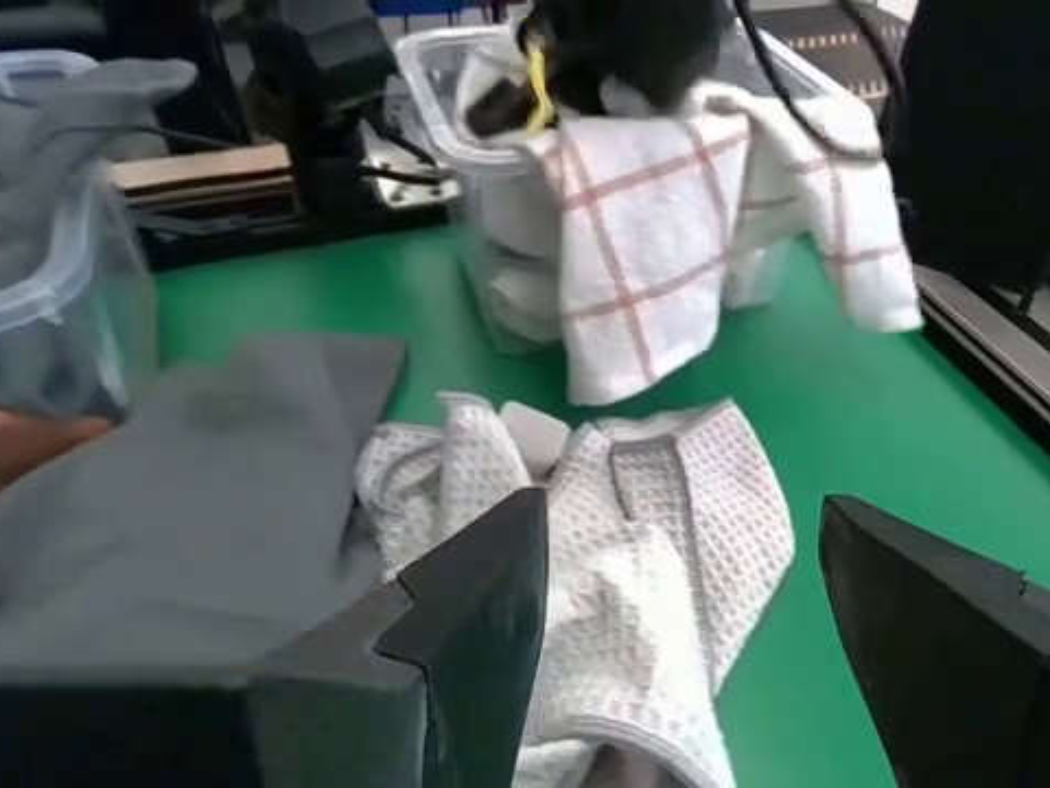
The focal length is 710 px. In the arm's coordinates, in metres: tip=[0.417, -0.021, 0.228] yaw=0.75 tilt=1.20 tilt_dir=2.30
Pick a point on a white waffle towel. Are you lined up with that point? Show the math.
White waffle towel: at (620, 546)
Spot straight below the gripper: below the picture
Error right in the picture: about -0.006 m
Error up in the picture: about 0.117 m
Picture right, in the arm's axes = (cos(yaw), sin(yaw)) = (cos(0.75), sin(0.75)) = (0.732, 0.682)
Picture up, in the arm's axes = (-sin(yaw), cos(yaw)) = (-0.682, 0.732)
Move = error right * picture right + error up * picture up = -0.006 * (0.732, 0.682) + 0.117 * (-0.682, 0.732) = (-0.084, 0.082) m
New position = tip + move = (0.417, -0.021) + (-0.084, 0.082) = (0.333, 0.061) m
Distance to move = sqrt((-0.084)^2 + 0.082^2) = 0.117 m
Lined up (within 0.02 m)? 0.117 >= 0.02, so no
